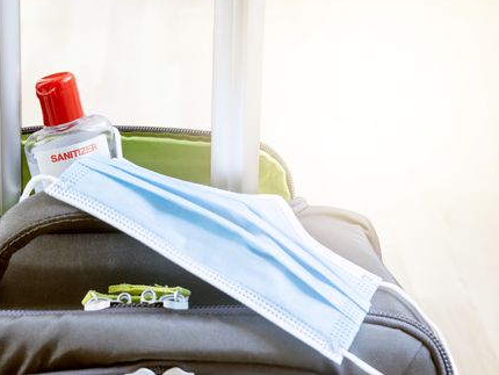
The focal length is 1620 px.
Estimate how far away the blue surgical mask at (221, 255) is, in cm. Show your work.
Edges: (71, 162), (453, 358)
True size ~ 23.5 cm
Apparent size = sqrt((453 - 71)**2 + (358 - 162)**2) = 429 px
Depth = focal length * true size / apparent size = 1620 * 23.5 / 429 = 88.7 cm
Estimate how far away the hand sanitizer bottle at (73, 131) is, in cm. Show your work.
Edges: (57, 72), (57, 176)
True size ~ 6.2 cm
Apparent size = 176 - 72 = 104 px
Depth = focal length * true size / apparent size = 1620 * 6.2 / 104 = 96.6 cm
